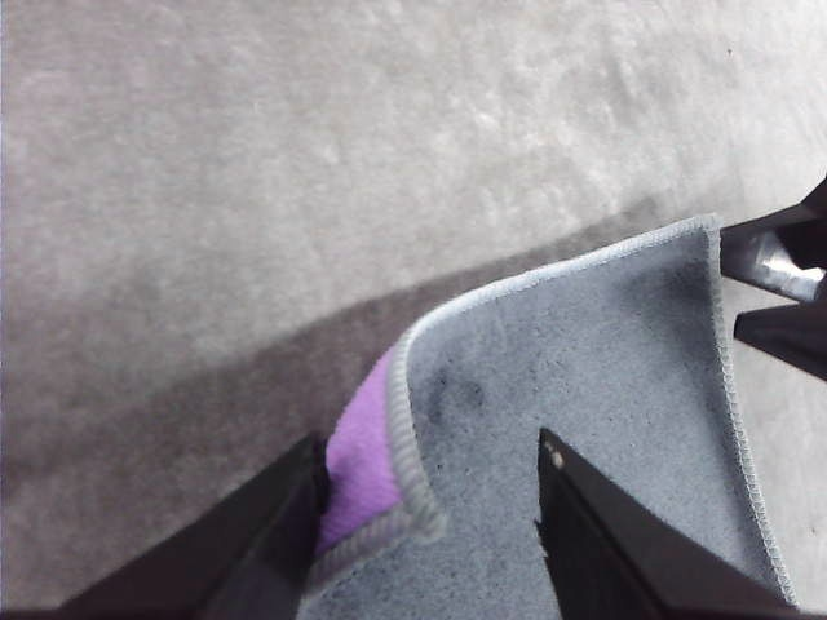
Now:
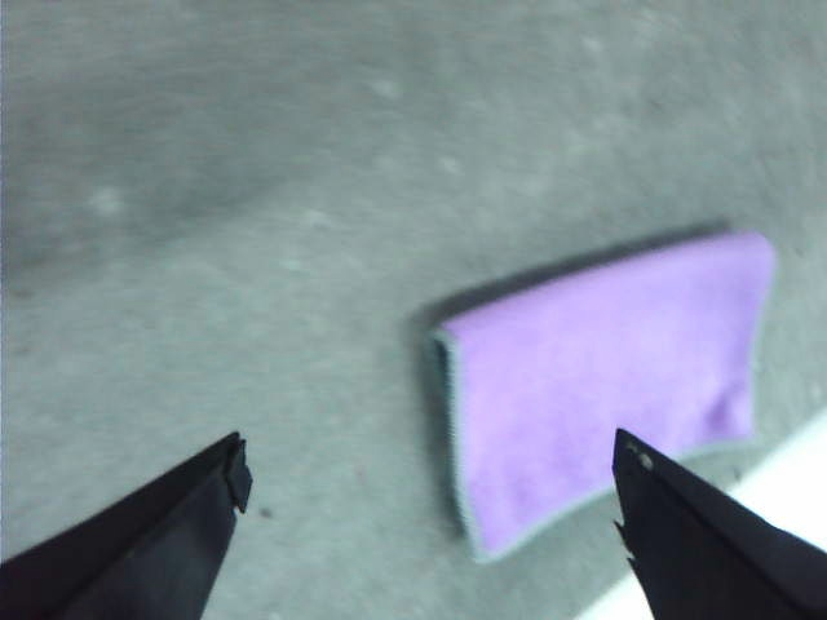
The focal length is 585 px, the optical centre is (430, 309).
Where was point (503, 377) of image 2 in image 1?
out of view
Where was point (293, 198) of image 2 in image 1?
out of view
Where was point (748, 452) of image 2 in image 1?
out of view
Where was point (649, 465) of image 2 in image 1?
on the gripper
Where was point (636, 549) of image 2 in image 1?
on the gripper
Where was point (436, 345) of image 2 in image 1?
out of view
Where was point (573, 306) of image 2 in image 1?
out of view
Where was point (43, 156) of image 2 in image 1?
out of view
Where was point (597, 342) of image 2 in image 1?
out of view
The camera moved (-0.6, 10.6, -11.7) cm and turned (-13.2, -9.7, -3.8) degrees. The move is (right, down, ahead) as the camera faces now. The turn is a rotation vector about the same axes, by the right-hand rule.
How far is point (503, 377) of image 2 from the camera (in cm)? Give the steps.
In image 1: out of view, so can't triangulate
Estimated depth ≈ 28.8 cm
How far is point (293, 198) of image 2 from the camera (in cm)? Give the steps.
In image 1: out of view, so can't triangulate
Estimated depth ≈ 25.1 cm
